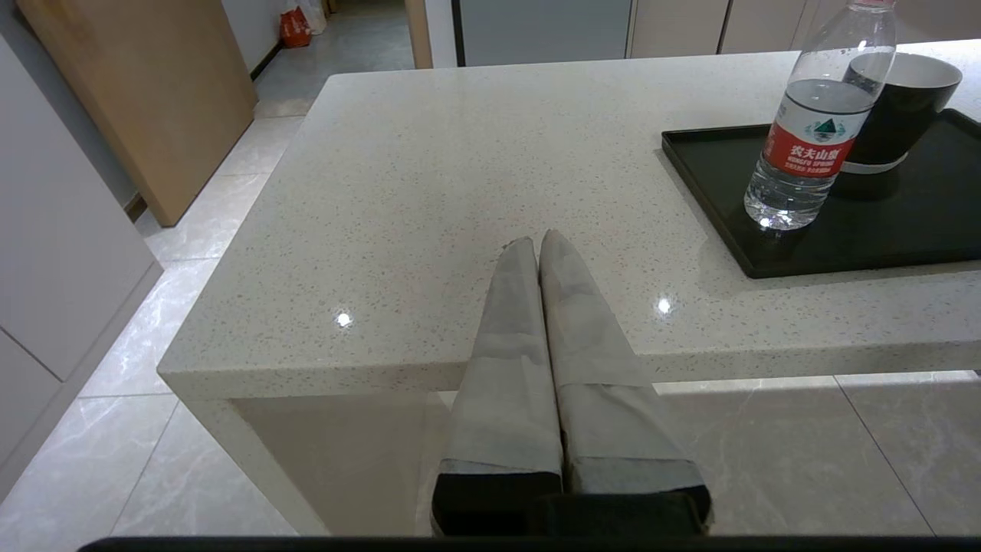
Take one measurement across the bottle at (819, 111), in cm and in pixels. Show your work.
Real span: about 6.4 cm
Edge pixels: (784, 93), (858, 132)
Span in the image = sqrt((858 - 784)^2 + (132 - 93)^2) = 84 px
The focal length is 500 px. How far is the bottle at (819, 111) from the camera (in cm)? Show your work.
Distance from the camera = focal length * real span / span in the image = 500 * 6.4 / 84 = 38.1 cm
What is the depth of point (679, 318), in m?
0.39
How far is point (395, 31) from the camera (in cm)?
316.4
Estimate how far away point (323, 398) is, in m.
0.42
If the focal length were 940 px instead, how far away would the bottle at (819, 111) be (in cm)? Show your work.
Distance from the camera = focal length * real span / span in the image = 940 * 6.4 / 84 = 71.6 cm
